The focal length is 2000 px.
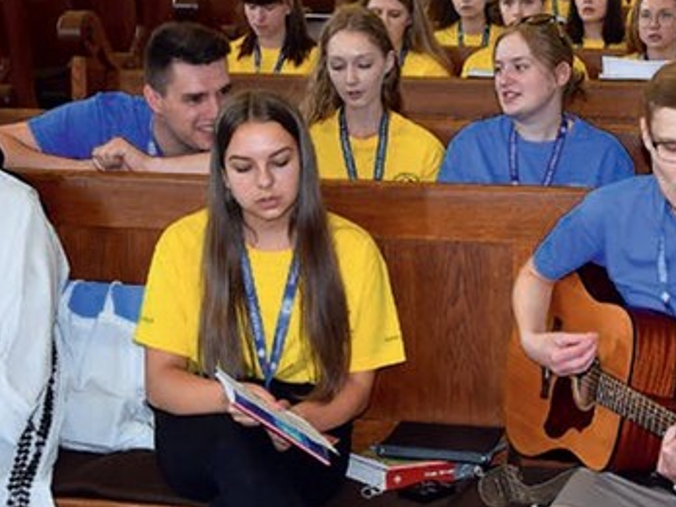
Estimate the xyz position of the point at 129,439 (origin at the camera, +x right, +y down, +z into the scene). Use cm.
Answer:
(-46, 41, 445)

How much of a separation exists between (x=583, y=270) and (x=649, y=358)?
298 mm

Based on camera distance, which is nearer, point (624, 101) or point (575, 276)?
point (575, 276)

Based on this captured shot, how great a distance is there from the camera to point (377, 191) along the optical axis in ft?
14.7

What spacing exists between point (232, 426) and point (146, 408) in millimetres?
539

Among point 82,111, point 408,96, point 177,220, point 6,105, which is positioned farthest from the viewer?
point 6,105

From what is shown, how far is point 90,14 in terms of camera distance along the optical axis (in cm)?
643

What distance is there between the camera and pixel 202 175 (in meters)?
4.67

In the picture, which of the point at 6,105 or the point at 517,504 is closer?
the point at 517,504

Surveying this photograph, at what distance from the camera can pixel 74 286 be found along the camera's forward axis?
4.60 meters

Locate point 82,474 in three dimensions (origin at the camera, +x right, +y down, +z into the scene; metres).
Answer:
(-0.54, 0.47, 4.31)

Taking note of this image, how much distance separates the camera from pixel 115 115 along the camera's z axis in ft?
17.7

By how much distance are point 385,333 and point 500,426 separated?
0.51 metres

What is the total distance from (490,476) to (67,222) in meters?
1.24

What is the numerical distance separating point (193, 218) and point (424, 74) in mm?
2884

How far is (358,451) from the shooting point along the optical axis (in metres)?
4.53

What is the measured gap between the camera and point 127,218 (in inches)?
184

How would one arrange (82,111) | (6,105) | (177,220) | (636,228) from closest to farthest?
1. (636,228)
2. (177,220)
3. (82,111)
4. (6,105)

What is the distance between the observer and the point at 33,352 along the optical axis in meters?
4.23

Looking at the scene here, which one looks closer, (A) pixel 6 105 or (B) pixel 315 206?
(B) pixel 315 206

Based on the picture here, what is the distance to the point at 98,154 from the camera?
192 inches

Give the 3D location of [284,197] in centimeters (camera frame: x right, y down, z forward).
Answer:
(-11, -11, 401)

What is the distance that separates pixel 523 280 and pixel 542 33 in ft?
4.49
